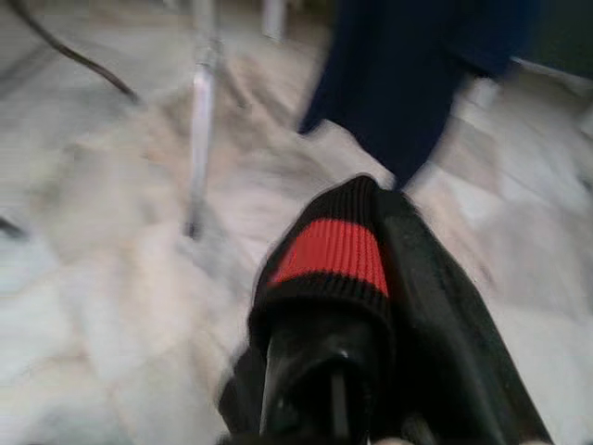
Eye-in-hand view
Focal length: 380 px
- camera range to the spot at (372, 144) (cm): 73.4
- farther from viewpoint the spot at (108, 139) vs the spot at (74, 264): spot at (108, 139)
- the spot at (577, 291) observed depth (cm): 89.6
- lens-to-spot at (531, 336) distance (cm): 81.9
- measured depth of the spot at (2, 380) (cm): 62.3
- estimated 3D distance, the spot at (108, 139) to the spot at (577, 291) (cm): 118.6
- the spot at (122, 302) observed depth (cm): 72.1
- distance between the spot at (531, 336) and the spot at (2, 380) (cm): 102.1
